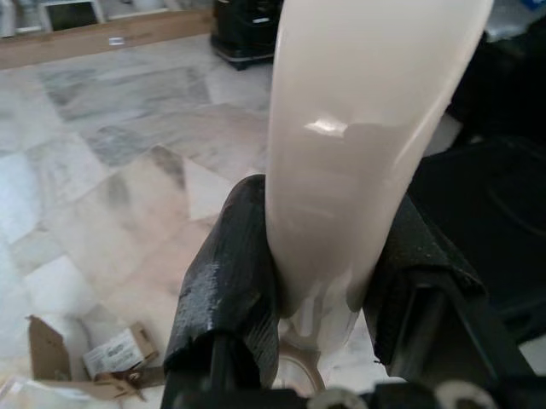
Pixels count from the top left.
Can you tell how far point (162, 146) is from the camera (cm)? Just the number. Answer: 111.2
Point (70, 215) farther than point (528, 377) by (cm)? Just the number. Answer: 86.2
Quick check: how far is point (530, 137) from point (528, 377) (cm)? Just the number. Answer: 99.1
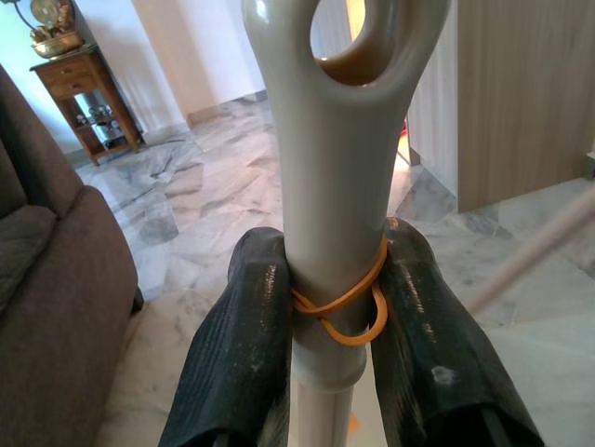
Can you tell how far point (403, 295) is from the camera (cm)? Just the number. Answer: 6.5
Quick check: how far is point (325, 223) from point (453, 58) (cm)? Just the number. Answer: 115.1
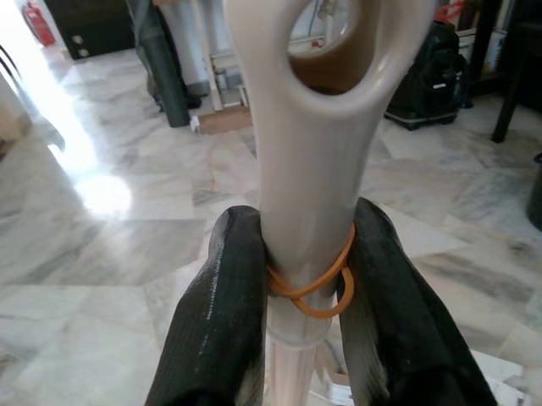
Can you tell how far point (135, 349) is from the camera (cm)? Just the number. Answer: 88.2
Quick check: how far is point (135, 349) from point (63, 383) (cm)? Just the number. Answer: 17.4
